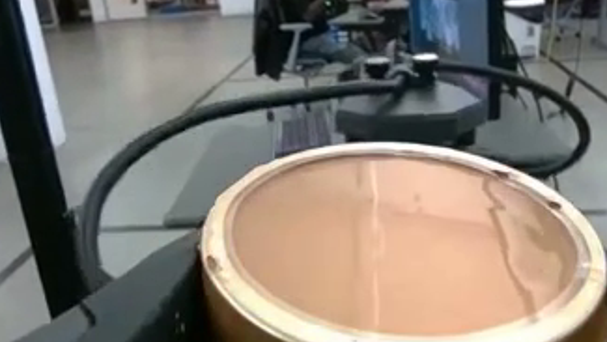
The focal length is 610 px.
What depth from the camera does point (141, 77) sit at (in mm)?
5171

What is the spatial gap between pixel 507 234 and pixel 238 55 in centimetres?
541.5

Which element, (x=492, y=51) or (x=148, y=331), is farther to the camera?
(x=492, y=51)

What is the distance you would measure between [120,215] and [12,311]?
0.812 m

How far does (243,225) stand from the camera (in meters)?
0.095

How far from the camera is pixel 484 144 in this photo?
1163mm

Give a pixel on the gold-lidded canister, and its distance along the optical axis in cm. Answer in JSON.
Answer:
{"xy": [400, 307], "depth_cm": 8.8}

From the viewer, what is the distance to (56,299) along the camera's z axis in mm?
677

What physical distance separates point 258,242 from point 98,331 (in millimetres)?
30

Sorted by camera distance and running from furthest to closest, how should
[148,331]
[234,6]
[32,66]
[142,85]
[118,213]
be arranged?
[234,6] > [142,85] > [118,213] > [32,66] > [148,331]

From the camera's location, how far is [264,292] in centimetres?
8.2

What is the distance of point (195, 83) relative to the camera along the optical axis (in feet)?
16.195

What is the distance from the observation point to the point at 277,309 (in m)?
0.079

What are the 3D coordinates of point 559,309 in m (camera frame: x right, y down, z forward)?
(0.033, 0.018, 0.077)

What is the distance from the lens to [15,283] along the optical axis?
2.736 m

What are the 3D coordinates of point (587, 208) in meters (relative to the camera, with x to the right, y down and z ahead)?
(1.397, 0.183, 2.911)

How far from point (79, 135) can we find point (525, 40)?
3762 mm

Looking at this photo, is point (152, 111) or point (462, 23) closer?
point (462, 23)
